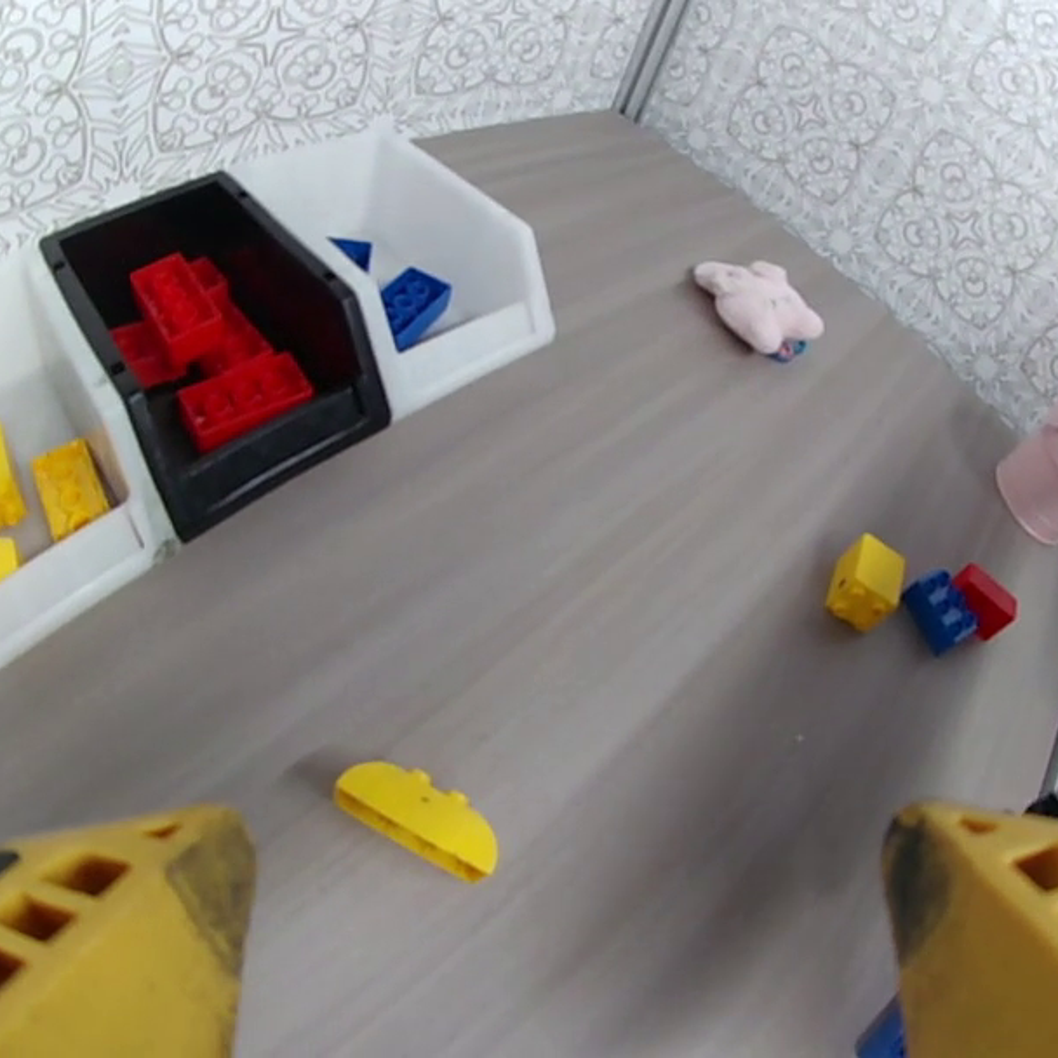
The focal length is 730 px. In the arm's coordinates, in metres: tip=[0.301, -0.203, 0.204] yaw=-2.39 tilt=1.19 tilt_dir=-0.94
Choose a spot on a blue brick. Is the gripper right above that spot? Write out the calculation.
Blue brick: pixel (933, 601)
Going straight down, the gripper lands at: (412, 945)
Offset right in the picture ≈ 0.291 m
Offset up in the picture ≈ 0.188 m
Picture right, in the arm's axes = (cos(yaw), sin(yaw)) = (cos(-2.39), sin(-2.39)) = (-0.731, -0.683)
Picture up, in the arm's axes = (-sin(yaw), cos(yaw)) = (0.683, -0.731)
Move = offset right × picture right + offset up × picture up = 0.291 × (-0.731, -0.683) + 0.188 × (0.683, -0.731) = (-0.084, -0.336) m
New position = tip + move = (0.301, -0.203) + (-0.084, -0.336) = (0.217, -0.539) m
Length of the move = √((-0.084)² + (-0.336)²) = 0.346 m
Lined up (within 0.02 m)? 0.346 ≥ 0.02, so no
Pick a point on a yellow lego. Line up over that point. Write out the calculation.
Yellow lego: pixel (865, 589)
Going straight down, the gripper lands at: (412, 945)
Offset right in the picture ≈ 0.225 m
Offset up in the picture ≈ 0.182 m
Picture right, in the arm's axes = (cos(yaw), sin(yaw)) = (cos(-2.39), sin(-2.39)) = (-0.731, -0.683)
Picture up, in the arm's axes = (-sin(yaw), cos(yaw)) = (0.683, -0.731)
Move = offset right × picture right + offset up × picture up = 0.225 × (-0.731, -0.683) + 0.182 × (0.683, -0.731) = (-0.040, -0.287) m
New position = tip + move = (0.301, -0.203) + (-0.040, -0.287) = (0.261, -0.490) m
Length of the move = √((-0.040)² + (-0.287)²) = 0.290 m
Lined up before moving (within 0.02 m)? 0.290 ≥ 0.02, so no
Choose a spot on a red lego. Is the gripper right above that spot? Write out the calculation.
Red lego: pixel (991, 604)
Going straight down, the gripper lands at: (412, 945)
Offset right in the picture ≈ 0.338 m
Offset up in the picture ≈ 0.185 m
Picture right, in the arm's axes = (cos(yaw), sin(yaw)) = (cos(-2.39), sin(-2.39)) = (-0.731, -0.683)
Picture up, in the arm's axes = (-sin(yaw), cos(yaw)) = (0.683, -0.731)
Move = offset right × picture right + offset up × picture up = 0.338 × (-0.731, -0.683) + 0.185 × (0.683, -0.731) = (-0.121, -0.366) m
New position = tip + move = (0.301, -0.203) + (-0.121, -0.366) = (0.180, -0.569) m
Length of the move = √((-0.121)² + (-0.366)²) = 0.385 m
Lined up (within 0.02 m)? 0.385 ≥ 0.02, so no
